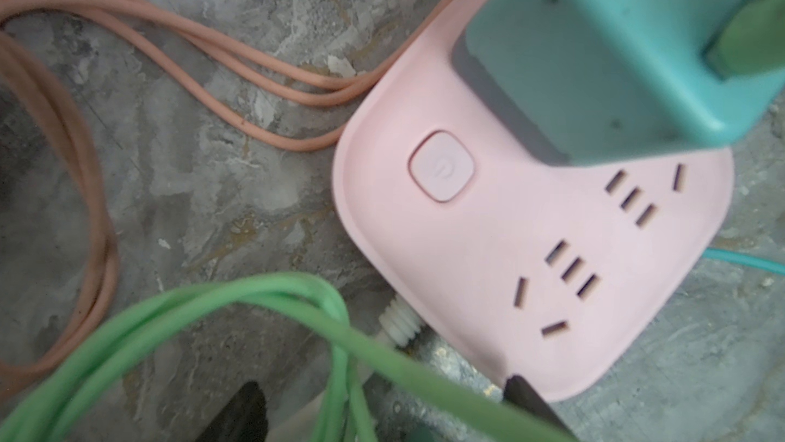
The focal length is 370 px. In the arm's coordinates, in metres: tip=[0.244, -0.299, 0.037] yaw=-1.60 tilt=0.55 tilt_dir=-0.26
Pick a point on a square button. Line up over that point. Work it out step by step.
Square button: at (442, 161)
Spot straight below the gripper: (369, 357)
Offset right in the picture: about 0.015 m
Offset up in the picture: about 0.056 m
Picture right, in the arm's axes = (cos(yaw), sin(yaw)) = (cos(-1.60), sin(-1.60)) = (-0.029, -1.000)
Picture up, in the arm's axes = (-sin(yaw), cos(yaw)) = (1.000, -0.029)
Move = offset right * picture right + offset up * picture up = 0.015 * (-0.029, -1.000) + 0.056 * (1.000, -0.029) = (0.056, -0.017) m
Target = tip + move = (0.244, -0.299) + (0.056, -0.017) = (0.300, -0.316) m
Distance to move = sqrt(0.056^2 + (-0.017)^2) = 0.059 m
Lined up before moving (within 0.02 m)? 0.059 >= 0.02, so no
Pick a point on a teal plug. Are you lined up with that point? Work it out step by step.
Teal plug: at (580, 52)
Spot straight below the gripper: (369, 357)
Offset right in the picture: about 0.025 m
Offset up in the picture: about 0.068 m
Picture right, in the arm's axes = (cos(yaw), sin(yaw)) = (cos(-1.60), sin(-1.60)) = (-0.029, -1.000)
Picture up, in the arm's axes = (-sin(yaw), cos(yaw)) = (1.000, -0.029)
Move = offset right * picture right + offset up * picture up = 0.025 * (-0.029, -1.000) + 0.068 * (1.000, -0.029) = (0.067, -0.027) m
Target = tip + move = (0.244, -0.299) + (0.067, -0.027) = (0.311, -0.326) m
Distance to move = sqrt(0.067^2 + (-0.027)^2) = 0.072 m
Lined up (within 0.02 m)? 0.072 >= 0.02, so no
